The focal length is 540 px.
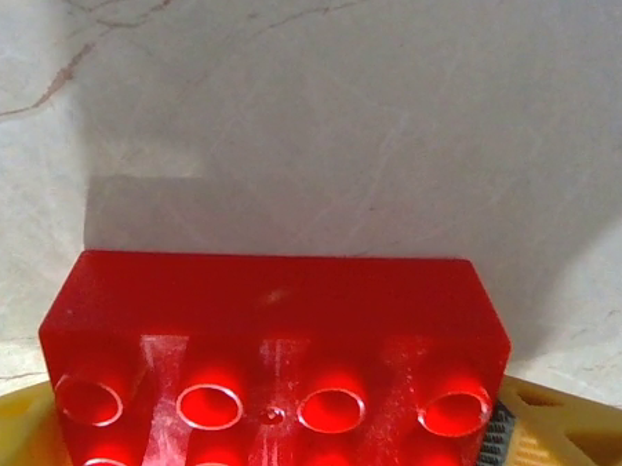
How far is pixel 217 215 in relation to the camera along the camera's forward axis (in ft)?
0.276

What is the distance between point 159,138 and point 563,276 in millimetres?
69

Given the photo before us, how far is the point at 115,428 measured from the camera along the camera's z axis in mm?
77

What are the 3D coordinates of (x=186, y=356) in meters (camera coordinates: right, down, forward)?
(-0.017, 0.017, 0.073)

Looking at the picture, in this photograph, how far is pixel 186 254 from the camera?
8.7 centimetres

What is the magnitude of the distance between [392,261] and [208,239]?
30mm

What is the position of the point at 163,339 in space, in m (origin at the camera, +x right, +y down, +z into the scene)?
(-0.020, 0.014, 0.071)

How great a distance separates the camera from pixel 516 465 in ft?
0.249

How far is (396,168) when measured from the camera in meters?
0.082

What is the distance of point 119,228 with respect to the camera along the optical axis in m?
0.085

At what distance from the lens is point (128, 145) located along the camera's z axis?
0.077 m

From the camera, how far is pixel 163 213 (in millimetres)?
84

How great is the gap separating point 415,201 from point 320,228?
0.015 metres

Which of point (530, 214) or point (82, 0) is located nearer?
point (82, 0)
